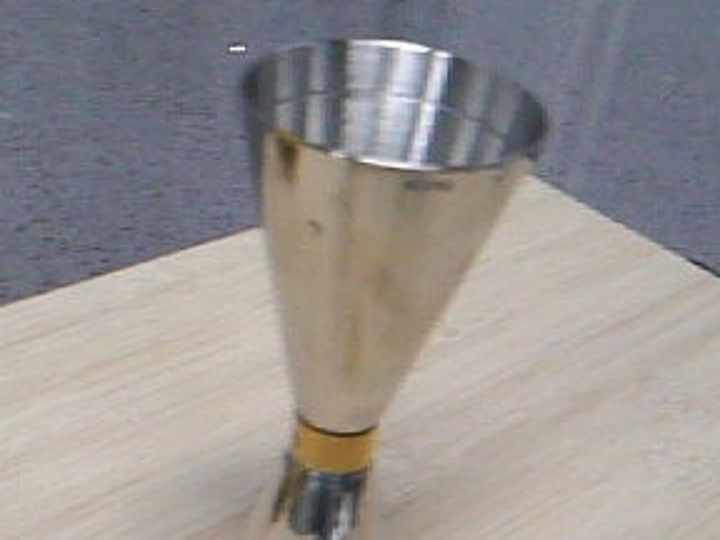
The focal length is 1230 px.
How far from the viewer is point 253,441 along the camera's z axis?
0.291 metres

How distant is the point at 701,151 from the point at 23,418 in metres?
0.341

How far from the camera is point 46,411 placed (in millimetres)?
290

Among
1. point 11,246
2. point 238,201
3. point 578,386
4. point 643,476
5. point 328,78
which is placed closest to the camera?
point 328,78

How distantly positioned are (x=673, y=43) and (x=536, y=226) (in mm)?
284

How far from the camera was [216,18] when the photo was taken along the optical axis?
58.5 cm

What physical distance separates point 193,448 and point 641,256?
17.8 cm

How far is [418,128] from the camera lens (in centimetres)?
19.5

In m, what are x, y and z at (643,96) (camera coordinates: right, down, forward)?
(0.132, -0.081, 0.575)

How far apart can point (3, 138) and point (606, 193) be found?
0.748 feet

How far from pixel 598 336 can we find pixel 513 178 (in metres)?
0.185

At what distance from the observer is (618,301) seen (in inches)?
14.62

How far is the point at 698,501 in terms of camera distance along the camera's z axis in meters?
0.295

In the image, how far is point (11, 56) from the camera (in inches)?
20.13

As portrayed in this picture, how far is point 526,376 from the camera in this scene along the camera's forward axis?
329 mm

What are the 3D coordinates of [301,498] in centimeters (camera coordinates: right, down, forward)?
(-1.0, 3.9, 21.1)

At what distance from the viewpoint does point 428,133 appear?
19.4 cm

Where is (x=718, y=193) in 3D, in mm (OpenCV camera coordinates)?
(143, -30, 494)

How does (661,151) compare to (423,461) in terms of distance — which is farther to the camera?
(661,151)

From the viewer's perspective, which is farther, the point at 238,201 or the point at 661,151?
the point at 661,151

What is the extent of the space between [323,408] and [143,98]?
322mm

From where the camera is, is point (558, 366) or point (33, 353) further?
point (558, 366)

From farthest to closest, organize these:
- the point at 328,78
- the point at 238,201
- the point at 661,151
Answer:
the point at 661,151 → the point at 238,201 → the point at 328,78
